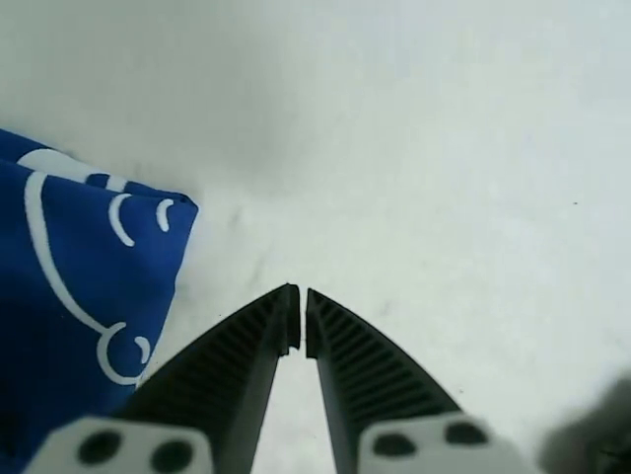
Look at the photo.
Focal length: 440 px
<question>Point (565, 314) is further than point (458, 437) by how much, in meters? Digits only.</question>
<answer>0.112</answer>
<question>Please report the distance between the lens and point (165, 454). Report lengths in meters. Digits only.</question>
<answer>0.071</answer>
<question>Order point (192, 355) and point (100, 175) by distance to the camera: which is closest?</question>
<answer>point (192, 355)</answer>
<question>Can you tell if point (496, 233) is more than 0.095 metres away from the camera? Answer yes or no.</question>
<answer>yes</answer>
<question>Point (39, 39) closer than 0.11 metres to the lens? Answer yes or no.</question>
<answer>no</answer>
